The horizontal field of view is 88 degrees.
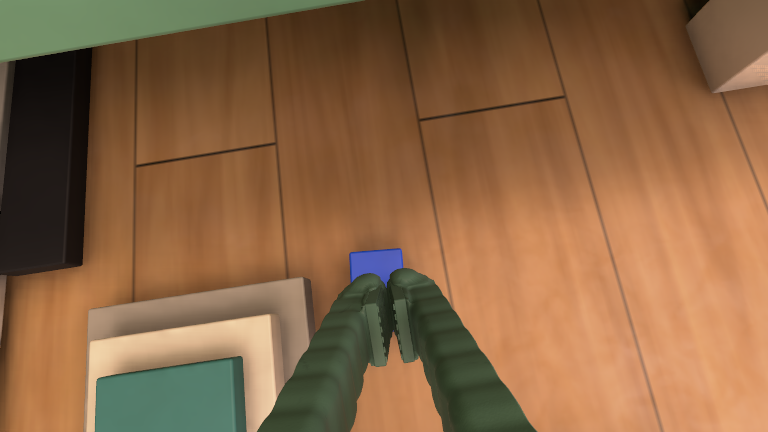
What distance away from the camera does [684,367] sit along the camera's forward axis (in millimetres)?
293

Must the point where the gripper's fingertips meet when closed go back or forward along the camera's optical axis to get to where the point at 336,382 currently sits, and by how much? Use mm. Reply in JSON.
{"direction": "back", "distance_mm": 96}

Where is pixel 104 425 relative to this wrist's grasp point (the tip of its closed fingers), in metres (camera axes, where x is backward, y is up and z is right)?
(-0.020, -0.078, -0.177)

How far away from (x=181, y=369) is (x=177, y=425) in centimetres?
3.2

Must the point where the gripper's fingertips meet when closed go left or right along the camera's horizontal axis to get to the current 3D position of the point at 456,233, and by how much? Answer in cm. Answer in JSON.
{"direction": "right", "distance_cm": 5.6}

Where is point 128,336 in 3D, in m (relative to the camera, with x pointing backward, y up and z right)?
(-0.278, -0.084, -0.179)

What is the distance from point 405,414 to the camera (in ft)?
0.98

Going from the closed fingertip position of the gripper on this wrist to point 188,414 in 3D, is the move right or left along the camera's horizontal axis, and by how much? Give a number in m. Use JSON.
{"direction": "left", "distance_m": 0.124}

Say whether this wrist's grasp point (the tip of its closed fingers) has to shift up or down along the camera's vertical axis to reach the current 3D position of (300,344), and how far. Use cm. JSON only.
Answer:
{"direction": "down", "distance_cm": 4.1}

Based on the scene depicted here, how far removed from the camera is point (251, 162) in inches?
13.98

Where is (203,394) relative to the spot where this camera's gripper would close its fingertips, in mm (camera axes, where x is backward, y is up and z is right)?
(-21, -59, -116)

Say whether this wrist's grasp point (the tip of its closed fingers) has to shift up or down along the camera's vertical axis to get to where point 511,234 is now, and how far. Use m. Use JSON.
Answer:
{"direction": "up", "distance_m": 0.038}

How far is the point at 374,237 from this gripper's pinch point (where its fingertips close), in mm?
110

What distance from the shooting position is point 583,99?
0.35 meters

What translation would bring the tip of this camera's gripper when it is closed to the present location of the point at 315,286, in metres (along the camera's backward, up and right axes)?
(-0.097, -0.005, -0.059)

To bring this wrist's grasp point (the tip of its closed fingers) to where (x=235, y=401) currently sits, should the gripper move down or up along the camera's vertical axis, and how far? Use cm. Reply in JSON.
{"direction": "down", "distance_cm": 6.3}

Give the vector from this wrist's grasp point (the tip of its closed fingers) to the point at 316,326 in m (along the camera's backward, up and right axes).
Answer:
(-0.089, -0.035, -0.057)

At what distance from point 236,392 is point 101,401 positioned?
3.36 inches

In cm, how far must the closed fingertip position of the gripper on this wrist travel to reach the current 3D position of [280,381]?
10.8

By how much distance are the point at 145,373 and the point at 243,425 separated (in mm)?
71
